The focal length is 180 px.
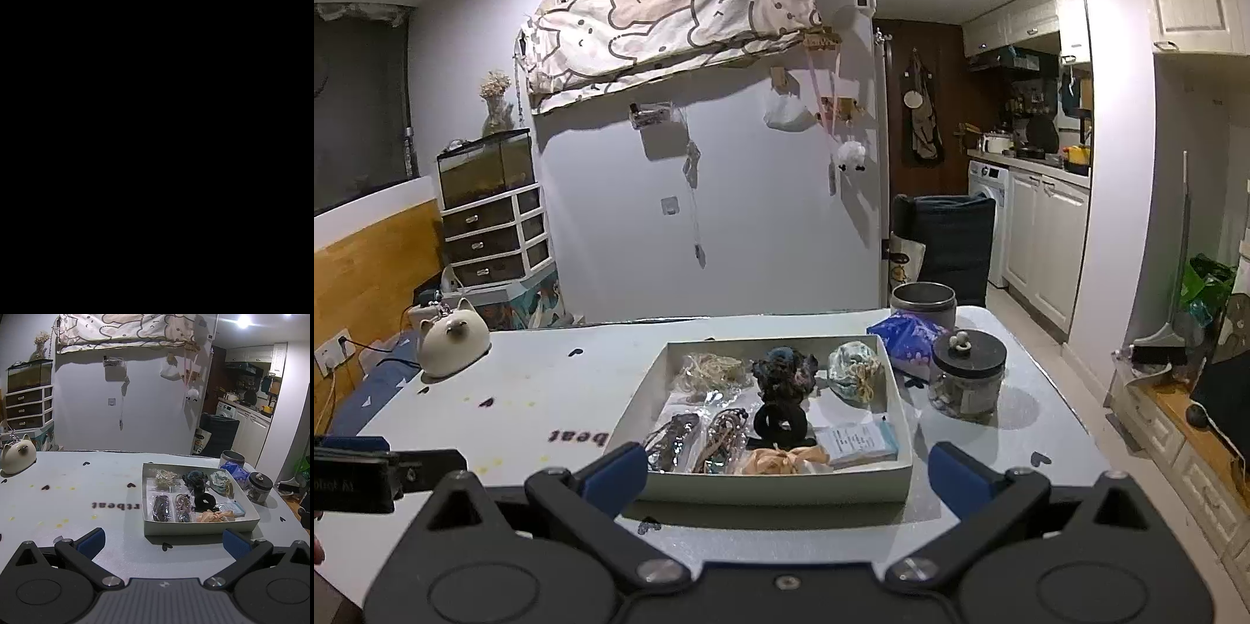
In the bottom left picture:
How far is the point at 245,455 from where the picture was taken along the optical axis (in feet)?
7.701

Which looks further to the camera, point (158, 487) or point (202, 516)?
point (158, 487)

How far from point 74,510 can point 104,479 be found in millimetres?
174

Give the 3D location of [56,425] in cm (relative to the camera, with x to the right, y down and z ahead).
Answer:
(-79.5, -37.1, 125.5)

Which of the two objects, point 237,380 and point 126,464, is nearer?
point 126,464

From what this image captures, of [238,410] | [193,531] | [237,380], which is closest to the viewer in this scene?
[193,531]

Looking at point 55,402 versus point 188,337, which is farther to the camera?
point 55,402

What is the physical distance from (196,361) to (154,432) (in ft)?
2.112

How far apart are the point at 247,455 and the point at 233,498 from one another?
2.046 m

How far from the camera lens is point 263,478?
560mm

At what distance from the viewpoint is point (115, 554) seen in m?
0.348

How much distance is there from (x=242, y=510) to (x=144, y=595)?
1.757 feet

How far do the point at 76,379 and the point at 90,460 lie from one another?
2.705 ft

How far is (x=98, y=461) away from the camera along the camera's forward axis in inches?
27.54

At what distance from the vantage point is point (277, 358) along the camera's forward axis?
151.0cm

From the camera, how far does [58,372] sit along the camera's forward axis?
1047 mm

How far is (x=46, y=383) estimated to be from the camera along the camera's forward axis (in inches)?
39.22

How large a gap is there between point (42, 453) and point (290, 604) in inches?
35.45

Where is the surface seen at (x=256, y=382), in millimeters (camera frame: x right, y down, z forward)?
(1770, -1606, 2544)

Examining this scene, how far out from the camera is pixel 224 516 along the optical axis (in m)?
0.432

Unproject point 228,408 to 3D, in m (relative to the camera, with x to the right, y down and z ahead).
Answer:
(1.248, -1.076, 2.762)

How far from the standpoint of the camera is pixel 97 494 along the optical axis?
51.8 centimetres

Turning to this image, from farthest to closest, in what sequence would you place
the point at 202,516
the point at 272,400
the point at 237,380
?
the point at 237,380, the point at 272,400, the point at 202,516
